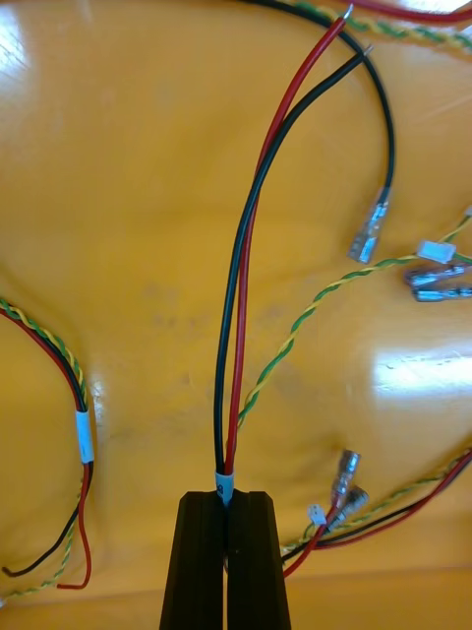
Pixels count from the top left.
From the viewpoint of this photo, the surface at (261, 9) is 90mm away.
The surface at (137, 508) sits 166mm from the camera.
The depth of the surface at (130, 218) is 110mm.
The image puts the surface at (89, 34) at a depth of 91mm.
The distance from the camera to the surface at (406, 312) is 129mm.
